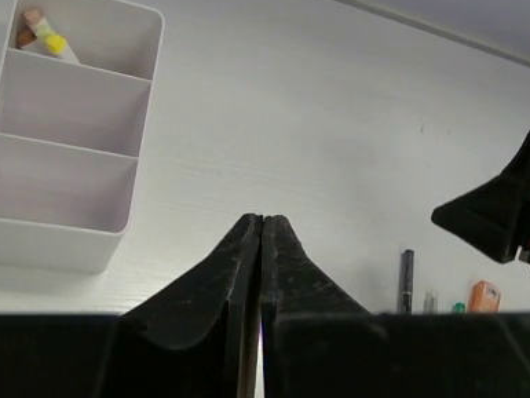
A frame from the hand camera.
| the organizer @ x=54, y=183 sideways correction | Left 15.2 centimeters |
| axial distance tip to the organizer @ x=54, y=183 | 14.3 centimeters |
